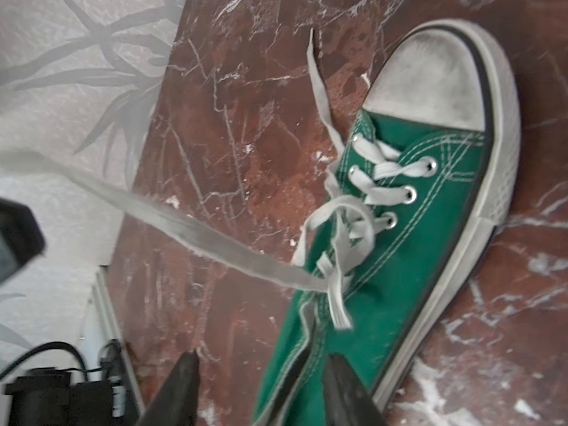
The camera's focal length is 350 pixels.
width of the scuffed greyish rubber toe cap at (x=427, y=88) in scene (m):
0.051
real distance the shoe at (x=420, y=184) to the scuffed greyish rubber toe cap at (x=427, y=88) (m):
0.047
